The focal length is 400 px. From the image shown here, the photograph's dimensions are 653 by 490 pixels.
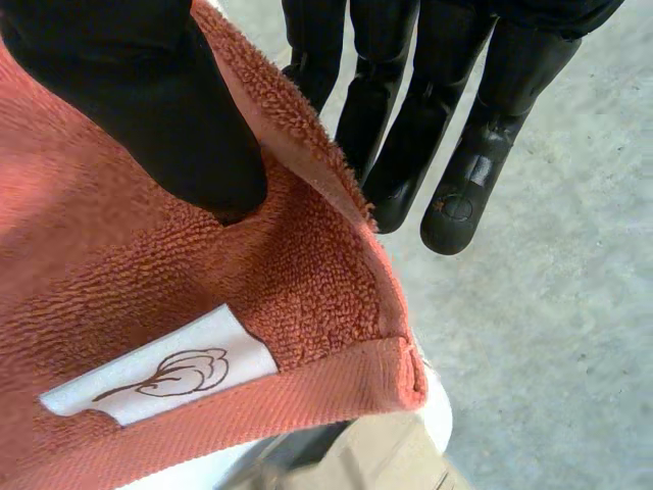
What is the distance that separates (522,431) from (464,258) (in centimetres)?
28.3

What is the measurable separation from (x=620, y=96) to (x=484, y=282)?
28.3 cm

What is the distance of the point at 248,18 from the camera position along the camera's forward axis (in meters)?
0.673

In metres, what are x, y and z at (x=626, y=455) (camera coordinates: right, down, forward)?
(0.419, 0.295, 0.549)

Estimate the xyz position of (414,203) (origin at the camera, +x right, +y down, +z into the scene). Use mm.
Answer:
(139, -58, 609)

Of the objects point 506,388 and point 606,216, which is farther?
point 506,388

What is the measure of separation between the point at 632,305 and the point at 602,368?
96mm

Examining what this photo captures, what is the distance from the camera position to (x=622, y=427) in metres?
0.543

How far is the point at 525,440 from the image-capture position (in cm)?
61.0

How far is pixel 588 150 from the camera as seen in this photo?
19.39 inches

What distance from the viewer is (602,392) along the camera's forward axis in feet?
1.790

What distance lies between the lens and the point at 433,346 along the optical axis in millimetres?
649

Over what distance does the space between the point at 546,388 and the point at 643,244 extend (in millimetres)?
239

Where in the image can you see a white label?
[164, 377]

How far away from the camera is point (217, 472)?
303 millimetres

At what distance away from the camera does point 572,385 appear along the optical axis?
1.842ft
